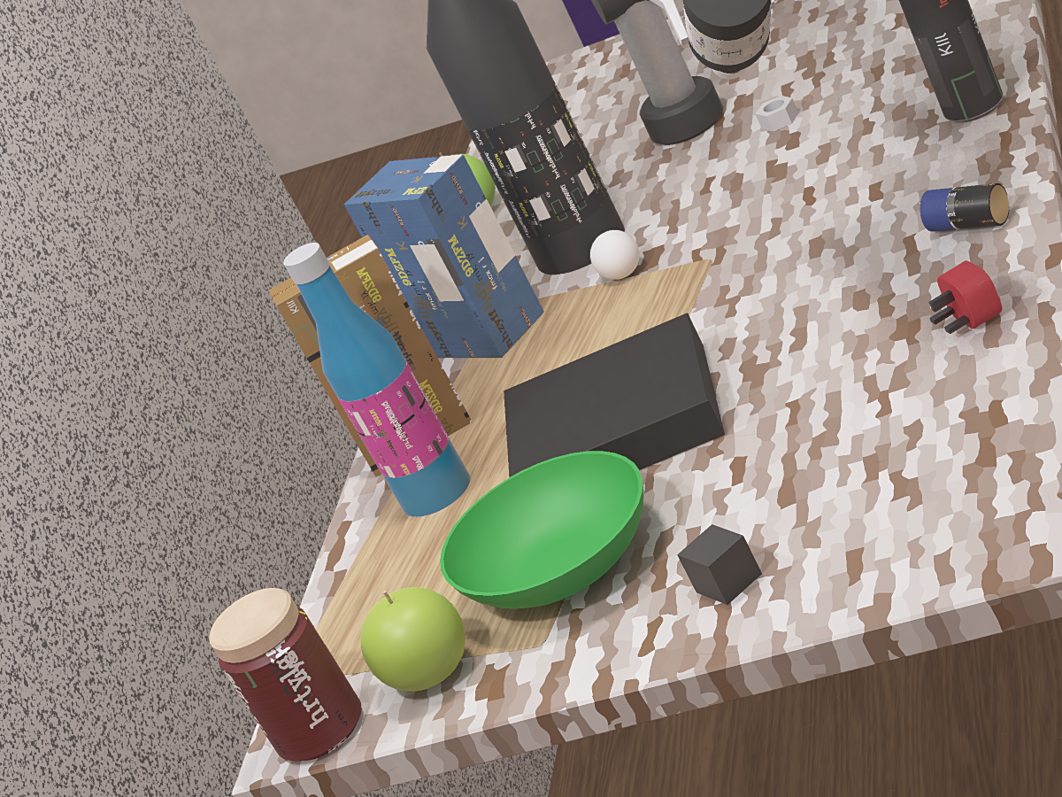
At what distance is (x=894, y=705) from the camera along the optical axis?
2634mm

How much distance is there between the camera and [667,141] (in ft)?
6.82

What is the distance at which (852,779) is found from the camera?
2557mm

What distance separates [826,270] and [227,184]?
0.92 metres

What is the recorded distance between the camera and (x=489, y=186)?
211.7cm

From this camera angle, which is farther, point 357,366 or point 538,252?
point 538,252

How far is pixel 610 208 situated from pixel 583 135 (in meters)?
0.27

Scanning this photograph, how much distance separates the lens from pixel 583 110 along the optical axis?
2.26 metres

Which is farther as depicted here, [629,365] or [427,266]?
[427,266]

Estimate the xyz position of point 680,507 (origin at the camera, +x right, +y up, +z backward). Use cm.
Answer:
(10.7, -7.8, -154.7)

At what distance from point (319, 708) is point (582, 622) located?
18.8 cm

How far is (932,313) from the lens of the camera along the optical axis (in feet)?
5.31

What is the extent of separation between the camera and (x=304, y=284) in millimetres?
1614

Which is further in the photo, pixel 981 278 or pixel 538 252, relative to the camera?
pixel 538 252

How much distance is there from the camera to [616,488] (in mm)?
1563

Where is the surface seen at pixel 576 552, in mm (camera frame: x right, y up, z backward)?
(33, -110, -1550)

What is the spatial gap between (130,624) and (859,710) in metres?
1.03
